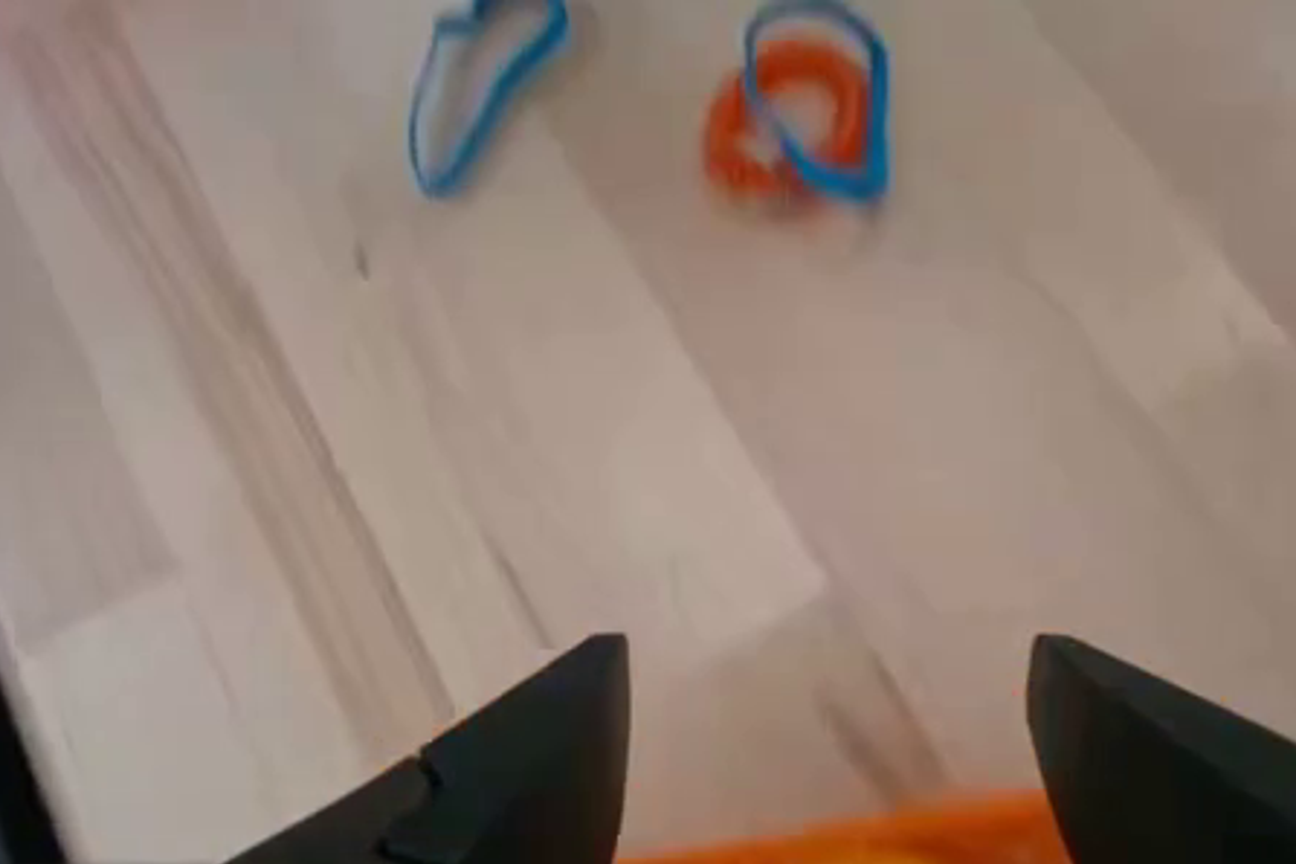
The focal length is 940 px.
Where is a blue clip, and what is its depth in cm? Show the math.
Position in the image: (850, 184)
Endpoints: (749, 101), (885, 101)
Span in pixels = 885 - 749 = 136 px
Actual span ≈ 3.9 cm
Depth = focal length · actual span / span in pixels = 940 · 3.9 / 136 = 27.0 cm
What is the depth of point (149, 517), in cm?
24.6
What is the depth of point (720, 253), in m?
0.263
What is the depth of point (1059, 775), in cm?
9.7
